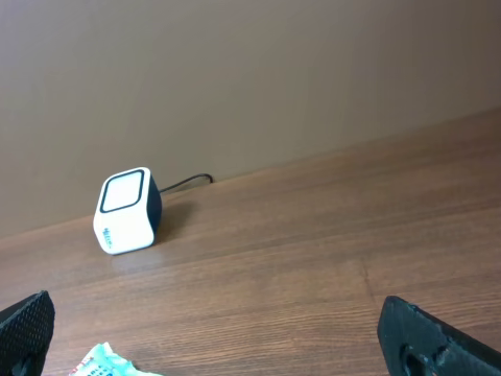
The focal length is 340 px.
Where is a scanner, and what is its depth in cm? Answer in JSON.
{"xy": [127, 212], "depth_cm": 49.9}
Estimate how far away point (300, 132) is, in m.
0.59
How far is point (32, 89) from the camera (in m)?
0.59
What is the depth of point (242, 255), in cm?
42.4
